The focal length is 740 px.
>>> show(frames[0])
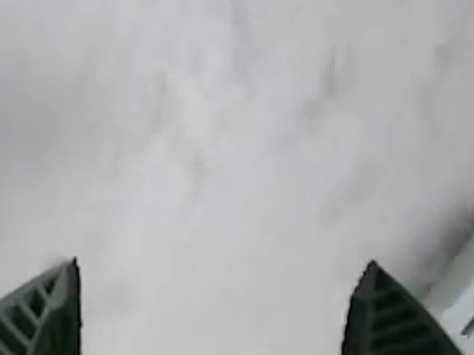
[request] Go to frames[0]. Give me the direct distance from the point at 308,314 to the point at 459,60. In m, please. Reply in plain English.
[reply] I get 0.083 m.
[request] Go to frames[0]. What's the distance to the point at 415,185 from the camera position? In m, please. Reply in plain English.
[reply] Around 0.218 m.
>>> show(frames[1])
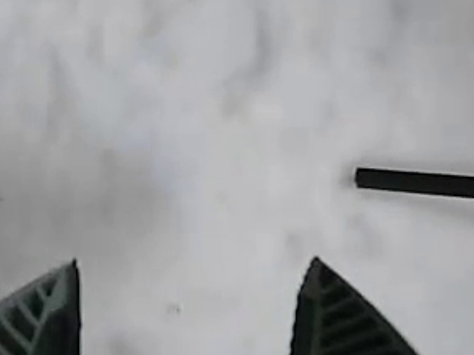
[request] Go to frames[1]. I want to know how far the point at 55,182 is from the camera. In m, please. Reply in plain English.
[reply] Roughly 0.173 m from the viewpoint.
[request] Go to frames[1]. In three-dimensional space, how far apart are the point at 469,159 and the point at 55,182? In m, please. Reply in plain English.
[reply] Estimated: 0.093 m.
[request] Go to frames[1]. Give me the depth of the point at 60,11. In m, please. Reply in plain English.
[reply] The camera is 0.176 m from the point at 60,11.
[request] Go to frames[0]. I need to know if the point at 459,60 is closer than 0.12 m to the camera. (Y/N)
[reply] N
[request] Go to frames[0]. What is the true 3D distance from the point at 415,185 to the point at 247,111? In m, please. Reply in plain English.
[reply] 0.051 m or so.
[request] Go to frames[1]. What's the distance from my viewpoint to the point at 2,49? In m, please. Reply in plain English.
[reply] Looks like 0.175 m.
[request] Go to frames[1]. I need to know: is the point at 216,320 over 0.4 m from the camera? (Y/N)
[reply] N
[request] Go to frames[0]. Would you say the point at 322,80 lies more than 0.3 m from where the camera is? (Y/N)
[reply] N
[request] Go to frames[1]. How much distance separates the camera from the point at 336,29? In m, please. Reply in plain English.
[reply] It's roughly 0.176 m from the lens.
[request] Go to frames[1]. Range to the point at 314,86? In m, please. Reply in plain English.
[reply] About 0.175 m.
